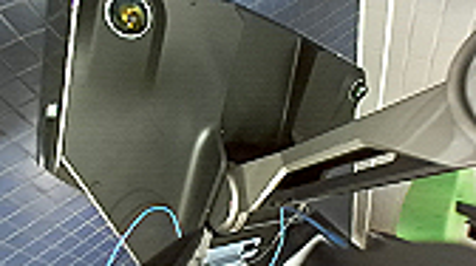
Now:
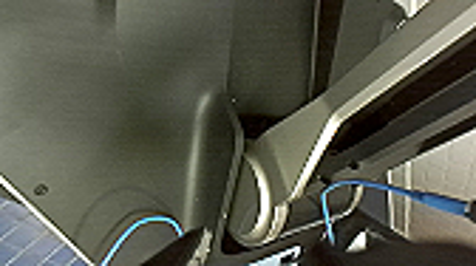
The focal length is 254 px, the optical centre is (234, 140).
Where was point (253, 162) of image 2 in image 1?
[231, 180]
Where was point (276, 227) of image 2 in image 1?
[239, 223]
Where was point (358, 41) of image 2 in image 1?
[322, 93]
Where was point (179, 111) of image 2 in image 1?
[185, 140]
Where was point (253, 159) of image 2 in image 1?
[231, 178]
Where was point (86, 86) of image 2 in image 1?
[131, 123]
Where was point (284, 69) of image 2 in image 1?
[263, 110]
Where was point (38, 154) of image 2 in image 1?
[98, 163]
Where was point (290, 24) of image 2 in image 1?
[272, 77]
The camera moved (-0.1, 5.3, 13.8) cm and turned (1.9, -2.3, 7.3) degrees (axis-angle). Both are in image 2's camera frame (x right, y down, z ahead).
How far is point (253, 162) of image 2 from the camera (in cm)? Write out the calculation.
Same point in image 1: (231, 180)
Lens distortion: small
Corrected for the turn = (231, 180) rotated by (-1.9, 2.3, -7.3) degrees = (247, 188)
Disparity in y = 188 - 162 = 26 px
Pixels from centre = 188 - 140 = 48 px
Depth = (focal length * move down - pixels from centre * move ahead) / disparity = (254 * 5.3 - 48 * 13.8) / 26 = (1346.2 - 662.4) / 26 = 683.8 / 26 = 26.3 cm
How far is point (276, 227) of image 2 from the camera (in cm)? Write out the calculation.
Same point in image 1: (239, 223)
Lens distortion: small
Corrected for the turn = (239, 223) rotated by (-1.9, 2.3, -7.3) degrees = (261, 231)
Disparity in x = 261 - 276 = -15 px
Pixels from centre = 261 - 234 = 27 px
Depth = (focal length * move right - pixels from centre * move ahead) / disparity = (254 * (-0.1) - 27 * 13.8) / (-15) = (-25.4 - 372.6) / (-15) = -398 / (-15) = 26.5 cm
